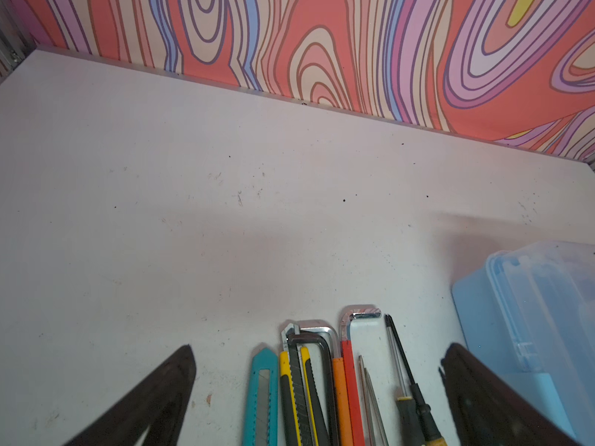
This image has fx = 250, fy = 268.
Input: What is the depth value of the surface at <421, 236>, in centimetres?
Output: 35.4 cm
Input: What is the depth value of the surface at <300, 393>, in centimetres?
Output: 22.8 cm
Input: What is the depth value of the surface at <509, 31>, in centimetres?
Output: 38.5 cm
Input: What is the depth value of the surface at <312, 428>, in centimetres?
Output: 21.5 cm
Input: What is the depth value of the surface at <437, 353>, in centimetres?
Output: 27.5 cm
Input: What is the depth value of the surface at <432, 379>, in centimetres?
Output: 26.2 cm
